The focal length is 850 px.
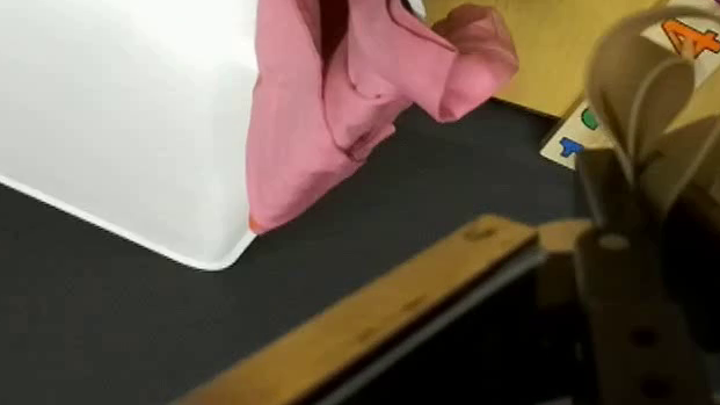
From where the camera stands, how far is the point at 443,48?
0.33 metres

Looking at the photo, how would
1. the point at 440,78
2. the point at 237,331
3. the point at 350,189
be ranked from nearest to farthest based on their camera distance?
the point at 440,78
the point at 237,331
the point at 350,189

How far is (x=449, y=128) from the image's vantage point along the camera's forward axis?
59.7 cm

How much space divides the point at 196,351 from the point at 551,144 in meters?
0.27

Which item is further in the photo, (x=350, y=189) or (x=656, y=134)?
(x=350, y=189)

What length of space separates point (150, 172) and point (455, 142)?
0.660 feet

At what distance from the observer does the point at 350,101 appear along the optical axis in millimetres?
392

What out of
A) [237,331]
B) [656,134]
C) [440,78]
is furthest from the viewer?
[237,331]

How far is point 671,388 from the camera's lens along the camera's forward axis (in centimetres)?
8.6

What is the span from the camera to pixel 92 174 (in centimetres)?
54.5

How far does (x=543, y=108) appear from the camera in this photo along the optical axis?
0.58 m

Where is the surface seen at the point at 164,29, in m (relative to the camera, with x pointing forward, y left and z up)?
(0.602, 0.133, 0.120)

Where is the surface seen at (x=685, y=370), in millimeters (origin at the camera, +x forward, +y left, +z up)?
(88, -34, -18)

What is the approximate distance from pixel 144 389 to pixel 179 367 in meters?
0.02

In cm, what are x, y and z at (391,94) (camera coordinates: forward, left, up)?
(36.9, -1.4, 4.7)

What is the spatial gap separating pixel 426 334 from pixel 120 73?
0.52m

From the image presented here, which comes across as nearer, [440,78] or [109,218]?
[440,78]

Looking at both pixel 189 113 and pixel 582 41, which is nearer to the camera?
pixel 582 41

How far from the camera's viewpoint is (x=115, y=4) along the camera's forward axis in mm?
600

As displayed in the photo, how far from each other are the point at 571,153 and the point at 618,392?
0.52m

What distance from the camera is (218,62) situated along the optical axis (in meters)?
0.61

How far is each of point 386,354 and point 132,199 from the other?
18.32 inches

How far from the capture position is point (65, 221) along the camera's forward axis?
1.794 ft
